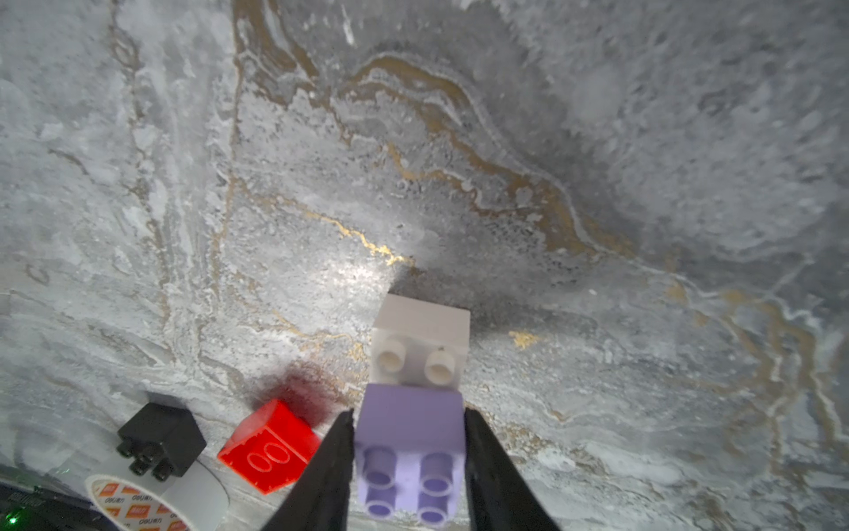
What forward advance puts the fingertips level with the white brick at column 419, row 336? In m, please.
Answer:
0.012 m
What planar nudge makes the fingers point straight at the white brick at column 419, row 336?
A. right by 0.002 m, then down by 0.025 m
B. right by 0.002 m, then up by 0.025 m
Answer:
B. right by 0.002 m, then up by 0.025 m
what depth is the lilac brick at column 408, row 451 at
A. 0.174 m
B. 0.079 m
Answer:
B. 0.079 m
